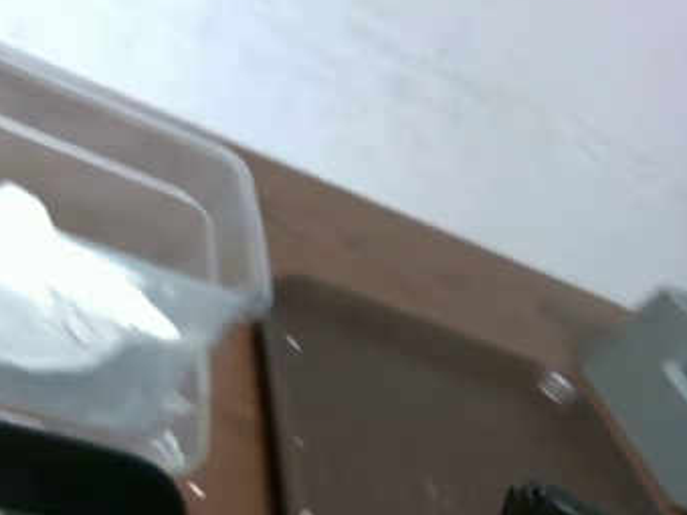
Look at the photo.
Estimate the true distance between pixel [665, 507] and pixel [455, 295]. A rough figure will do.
9 inches

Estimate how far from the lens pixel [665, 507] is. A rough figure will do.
21 inches

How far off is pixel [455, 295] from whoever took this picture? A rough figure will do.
24 inches

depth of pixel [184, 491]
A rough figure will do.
11 inches

